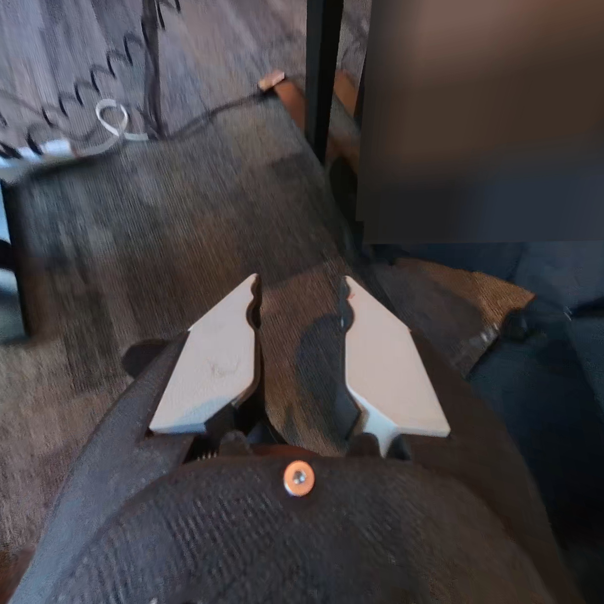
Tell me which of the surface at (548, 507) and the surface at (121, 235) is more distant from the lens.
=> surface at (121, 235)
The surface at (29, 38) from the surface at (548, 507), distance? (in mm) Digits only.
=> 1985
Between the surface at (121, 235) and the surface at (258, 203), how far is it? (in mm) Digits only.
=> 438
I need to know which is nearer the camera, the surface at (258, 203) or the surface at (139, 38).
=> surface at (258, 203)
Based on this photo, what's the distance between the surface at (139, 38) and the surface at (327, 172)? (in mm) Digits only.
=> 1001
